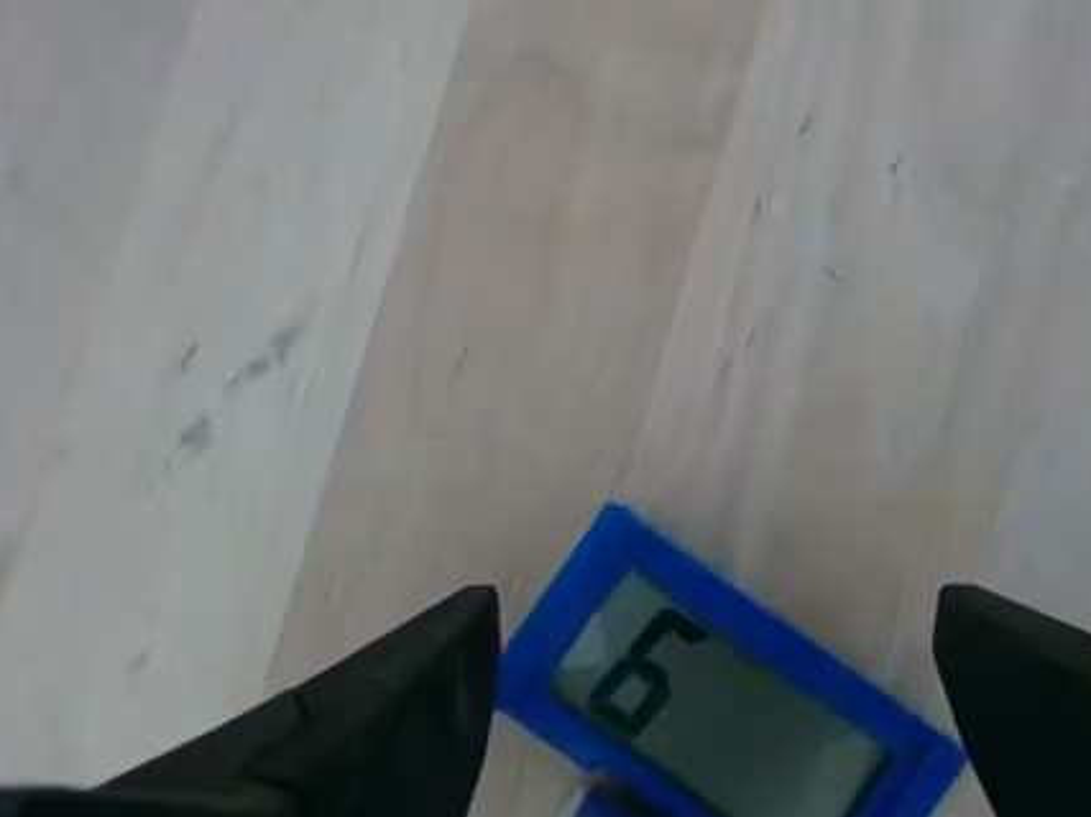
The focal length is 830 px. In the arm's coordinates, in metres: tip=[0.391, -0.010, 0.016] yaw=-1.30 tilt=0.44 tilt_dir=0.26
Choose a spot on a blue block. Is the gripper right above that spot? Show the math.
Blue block: pixel (724, 721)
Where the gripper would land: (709, 608)
Error right in the image ≈ 0.002 m
Error up in the image ≈ -0.016 m
Image right, in the arm's axes = (cos(yaw), sin(yaw)) = (cos(-1.30), sin(-1.30)) = (0.267, -0.964)
Image up, in the arm's axes = (-sin(yaw), cos(yaw)) = (0.964, 0.267)
Move = error right · image right + error up · image up = 0.002 · (0.267, -0.964) + (-0.016) · (0.964, 0.267) = (-0.015, -0.006) m
Target = tip + move = (0.391, -0.010) + (-0.015, -0.006) = (0.376, -0.016) m
Length of the move = √((-0.015)² + (-0.006)²) = 0.016 m
Lined up (within 0.02 m)? 0.016 < 0.02, so yes
